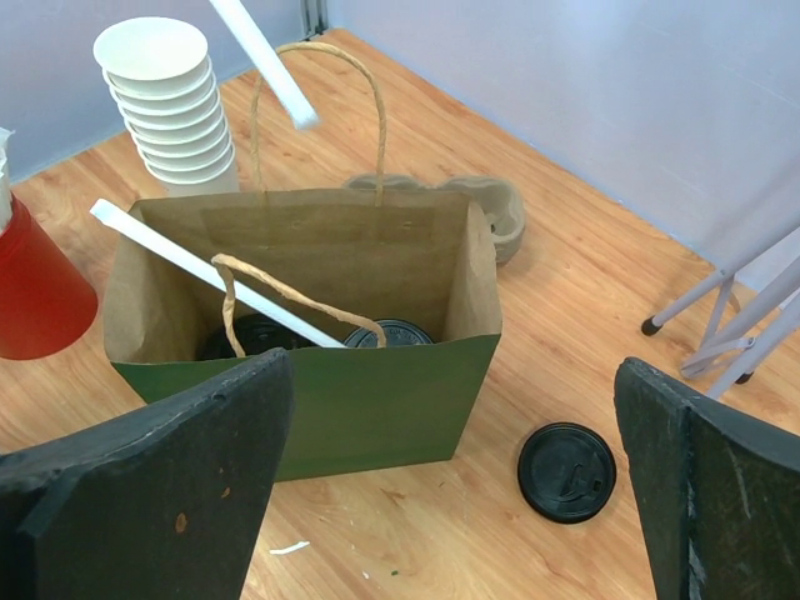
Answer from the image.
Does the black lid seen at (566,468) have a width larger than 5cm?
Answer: yes
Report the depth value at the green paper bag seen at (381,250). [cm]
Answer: 40.4cm
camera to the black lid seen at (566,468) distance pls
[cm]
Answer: 52.1cm
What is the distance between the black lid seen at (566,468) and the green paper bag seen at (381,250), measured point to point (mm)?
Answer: 282mm
